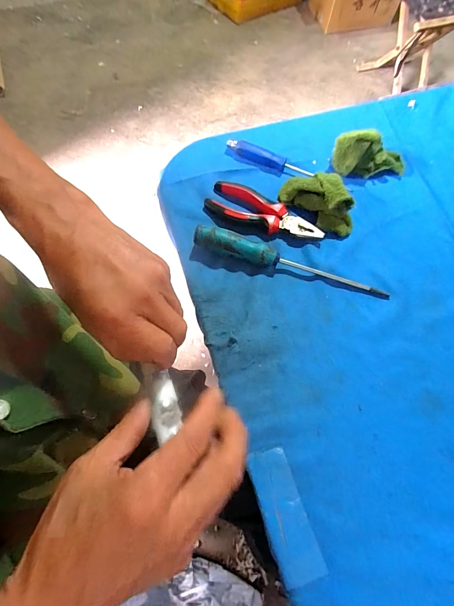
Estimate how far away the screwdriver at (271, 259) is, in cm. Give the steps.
Edge pixels: (194, 231), (389, 297)
Actual size across the view ~ 25.4 cm
Apparent size = sqrt((389 - 194)**2 + (297 - 231)**2) = 206 px
Focal length ~ 310 px
Distance = focal length * actual size / apparent size = 310 * 25.4 / 206 = 38.2 cm
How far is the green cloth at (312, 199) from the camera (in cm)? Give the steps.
Edge pixels: (283, 184), (351, 231)
Actual size across the view ~ 11.0 cm
Apparent size = sqrt((351 - 283)**2 + (231 - 184)**2) = 83 px
Distance = focal length * actual size / apparent size = 310 * 11.0 / 83 = 41.1 cm
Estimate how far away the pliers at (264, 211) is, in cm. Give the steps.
Edge pixels: (207, 198), (321, 239)
Actual size across the view ~ 16.2 cm
Apparent size = sqrt((321 - 207)**2 + (239 - 198)**2) = 121 px
Distance = focal length * actual size / apparent size = 310 * 16.2 / 121 = 41.5 cm
